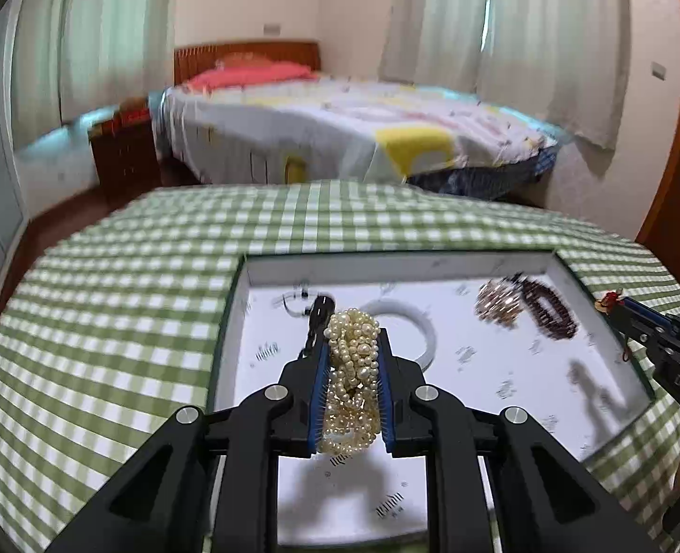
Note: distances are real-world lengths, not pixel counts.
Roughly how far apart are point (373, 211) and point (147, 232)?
0.298 meters

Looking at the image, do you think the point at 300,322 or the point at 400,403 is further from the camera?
the point at 300,322

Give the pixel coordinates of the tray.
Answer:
[603, 330]

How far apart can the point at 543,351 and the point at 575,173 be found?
1618mm

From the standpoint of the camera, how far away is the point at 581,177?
44.89 inches

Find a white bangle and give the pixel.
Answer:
(419, 325)

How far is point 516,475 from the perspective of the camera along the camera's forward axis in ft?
0.143

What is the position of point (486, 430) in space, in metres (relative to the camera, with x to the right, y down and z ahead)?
(0.038, 0.042, 0.062)

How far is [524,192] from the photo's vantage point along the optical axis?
1.463m

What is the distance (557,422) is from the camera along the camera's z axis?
0.496 feet

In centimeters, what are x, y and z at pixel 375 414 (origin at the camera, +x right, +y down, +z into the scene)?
(1.3, 5.3, 10.2)

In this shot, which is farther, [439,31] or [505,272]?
[439,31]

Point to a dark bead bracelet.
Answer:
(549,311)

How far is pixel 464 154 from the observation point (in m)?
0.608

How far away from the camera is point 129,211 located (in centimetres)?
39.2

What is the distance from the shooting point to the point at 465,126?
0.737m

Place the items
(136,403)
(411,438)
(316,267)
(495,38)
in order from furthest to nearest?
(495,38) → (316,267) → (136,403) → (411,438)

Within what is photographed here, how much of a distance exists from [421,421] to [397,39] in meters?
2.255

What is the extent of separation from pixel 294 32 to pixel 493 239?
277.3cm

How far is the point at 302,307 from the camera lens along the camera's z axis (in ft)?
0.778
